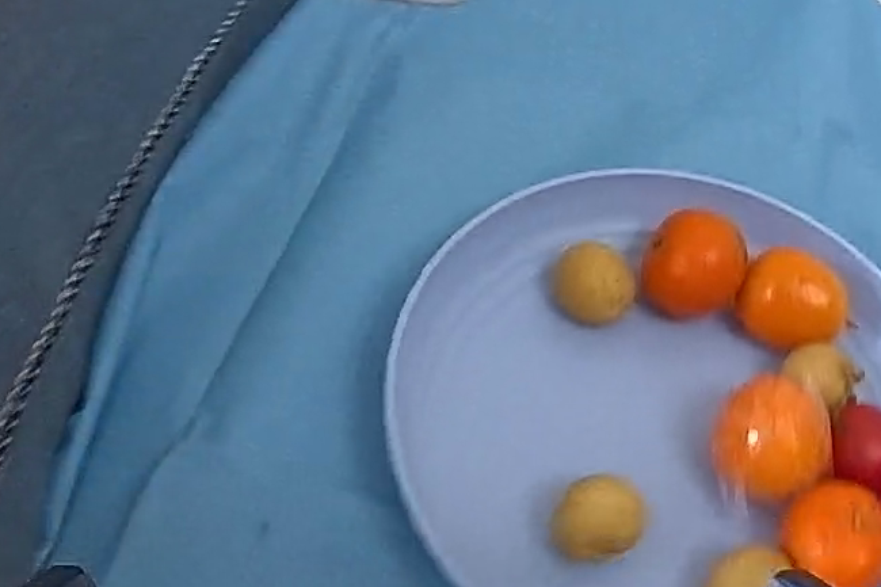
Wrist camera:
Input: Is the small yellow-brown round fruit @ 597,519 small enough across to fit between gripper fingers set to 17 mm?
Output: No.
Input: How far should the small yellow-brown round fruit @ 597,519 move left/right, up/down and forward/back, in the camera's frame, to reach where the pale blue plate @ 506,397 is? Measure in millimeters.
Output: left: 24, up: 33 and forward: 33
